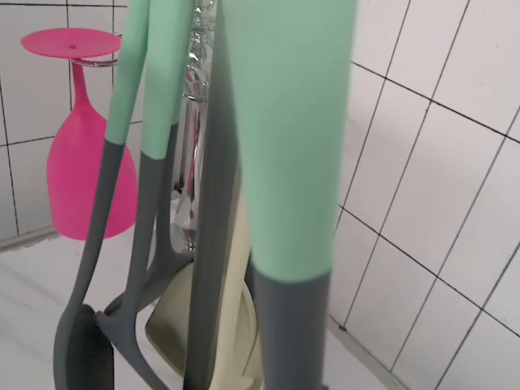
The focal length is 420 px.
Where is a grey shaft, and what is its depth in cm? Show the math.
Pixel: (298, 360)
Endpoints: (263, 362), (322, 366)
Size in pixels = sqrt((322 - 263)**2 + (366 - 362)**2) = 59 px
Actual size ~ 1.0 cm
Distance = focal length * actual size / size in pixels = 420 * 1.0 / 59 = 7.1 cm
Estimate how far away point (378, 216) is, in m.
0.50
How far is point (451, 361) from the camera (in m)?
0.47
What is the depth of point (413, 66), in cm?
43.3
